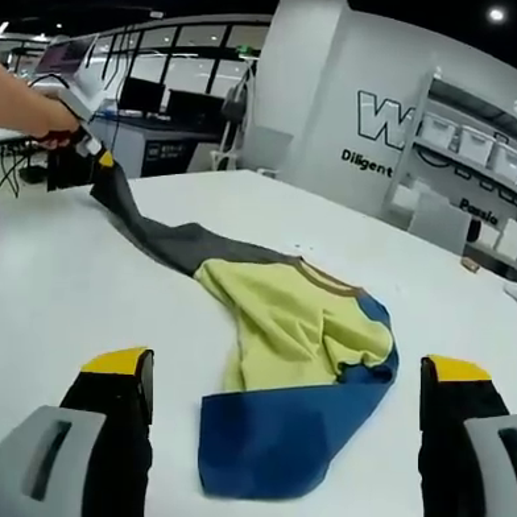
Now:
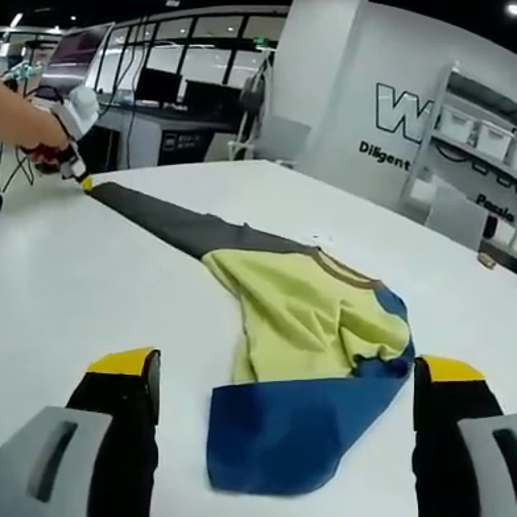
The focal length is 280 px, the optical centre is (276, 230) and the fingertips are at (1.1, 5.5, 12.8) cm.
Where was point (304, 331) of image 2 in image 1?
[289, 340]
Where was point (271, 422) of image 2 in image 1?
[260, 429]
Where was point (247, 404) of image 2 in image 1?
[236, 412]
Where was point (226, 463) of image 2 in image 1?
[218, 469]
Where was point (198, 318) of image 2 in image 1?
[187, 328]
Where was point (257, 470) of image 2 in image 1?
[248, 476]
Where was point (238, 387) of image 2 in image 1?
[227, 395]
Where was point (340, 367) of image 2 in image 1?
[326, 374]
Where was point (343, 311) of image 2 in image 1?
[326, 320]
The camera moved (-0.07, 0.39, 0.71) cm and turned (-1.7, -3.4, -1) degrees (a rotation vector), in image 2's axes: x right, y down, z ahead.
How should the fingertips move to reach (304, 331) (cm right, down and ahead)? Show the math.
In image 1: (289, 340)
Lens distortion: small
With the camera's turn undone = (289, 340) rotated by (1.7, 3.4, 1) degrees = (304, 331)
Disparity in x = 304 - 304 = 0 px, too small to triangulate
Estimated depth ≈ 25.7 cm
Right of the camera ≈ 2.6 cm
Down from the camera ≈ 9.8 cm
Offset = (right, down, depth) - fingertips = (2.6, 9.8, 25.7) - (1.1, 5.5, 12.8) = (1.5, 4.3, 12.9) cm
Is that point where the fingertips would close? no
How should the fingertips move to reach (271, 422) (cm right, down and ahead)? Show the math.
In image 1: (260, 429)
Lens distortion: too large to triangulate
Estimated depth ≈ 16.6 cm
Right of the camera ≈ -0.4 cm
Down from the camera ≈ 13.8 cm
Offset = (right, down, depth) - fingertips = (-0.4, 13.8, 16.6) - (1.1, 5.5, 12.8) = (-1.5, 8.3, 3.8) cm
Is that point where the fingertips would close? no
